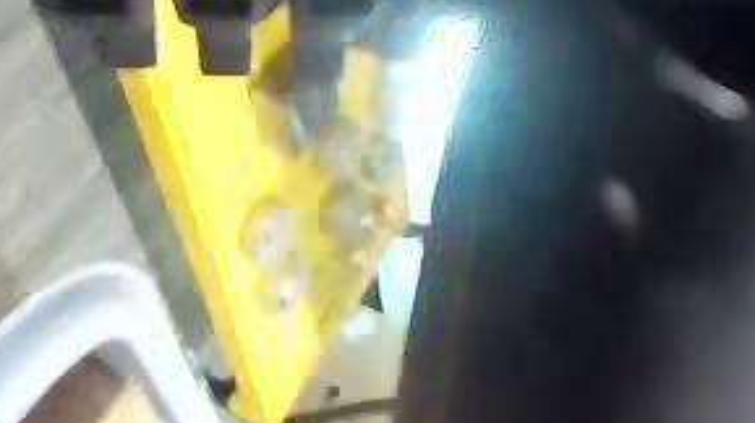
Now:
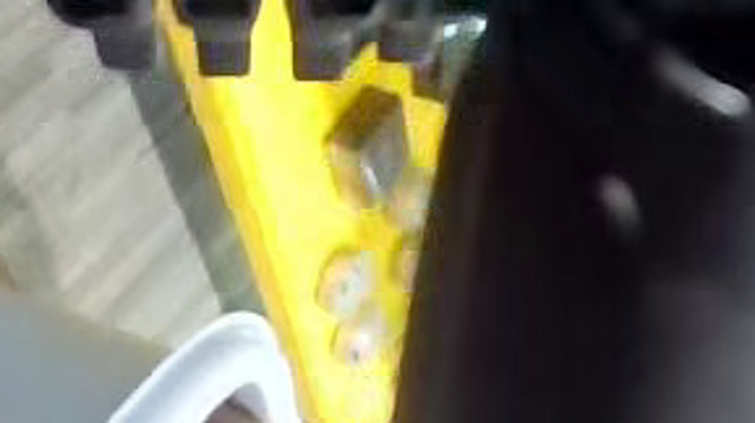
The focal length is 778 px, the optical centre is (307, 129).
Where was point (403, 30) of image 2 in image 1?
on the gripper
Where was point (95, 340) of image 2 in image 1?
out of view
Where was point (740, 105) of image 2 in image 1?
on the gripper
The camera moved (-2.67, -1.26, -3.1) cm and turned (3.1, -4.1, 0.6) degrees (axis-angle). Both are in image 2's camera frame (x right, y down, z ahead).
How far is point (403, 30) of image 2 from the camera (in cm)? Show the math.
In image 1: it moves with the camera, so can't triangulate
Depth ~ 10.1 cm
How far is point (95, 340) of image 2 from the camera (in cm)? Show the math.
In image 1: out of view, so can't triangulate
Depth ~ 37.3 cm
